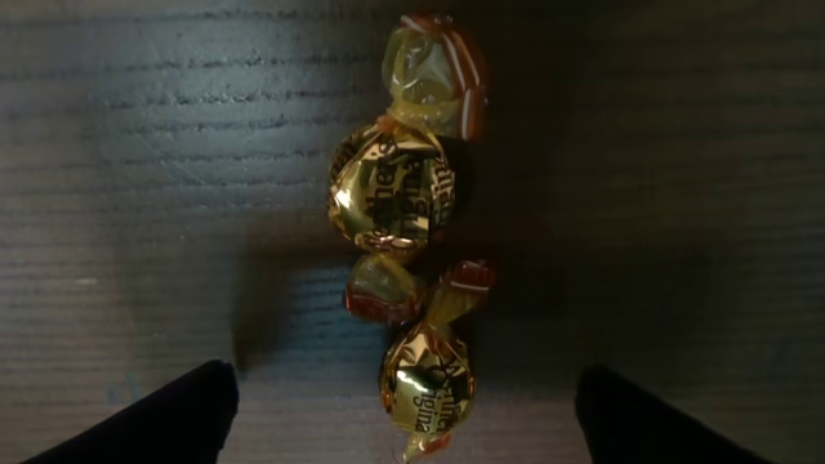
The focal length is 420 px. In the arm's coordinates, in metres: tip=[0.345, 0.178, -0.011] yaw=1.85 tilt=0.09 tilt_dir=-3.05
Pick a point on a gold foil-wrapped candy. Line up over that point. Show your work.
Gold foil-wrapped candy: at (433, 59)
Where the gripper would land: (411, 365)
Gap right in the image ≈ 0.003 m
Gap up in the image ≈ 0.067 m
Image right, in the arm's axes = (cos(yaw), sin(yaw)) = (cos(1.85), sin(1.85)) = (-0.276, 0.961)
Image up, in the arm's axes = (-sin(yaw), cos(yaw)) = (-0.961, -0.276)
Move = gap right * image right + gap up * image up = 0.003 * (-0.276, 0.961) + 0.067 * (-0.961, -0.276) = (-0.065, -0.016) m
Goal = tip + move = (0.345, 0.178) + (-0.065, -0.016) = (0.280, 0.162) m
Length of the move = sqrt((-0.065)^2 + (-0.016)^2) = 0.067 m
Already lined up (within 0.02 m)? 0.067 >= 0.02, so no
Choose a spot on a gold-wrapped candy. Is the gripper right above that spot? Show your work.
Gold-wrapped candy: at (391, 173)
Where the gripper would land: (411, 365)
Gap right in the image ≈ -0.005 m
Gap up in the image ≈ 0.049 m
Image right, in the arm's axes = (cos(yaw), sin(yaw)) = (cos(1.85), sin(1.85)) = (-0.276, 0.961)
Image up, in the arm's axes = (-sin(yaw), cos(yaw)) = (-0.961, -0.276)
Move = gap right * image right + gap up * image up = -0.005 * (-0.276, 0.961) + 0.049 * (-0.961, -0.276) = (-0.046, -0.018) m
Goal = tip + move = (0.345, 0.178) + (-0.046, -0.018) = (0.299, 0.160) m
Length of the move = sqrt((-0.046)^2 + (-0.018)^2) = 0.049 m
Lined up (within 0.02 m)? 0.049 >= 0.02, so no
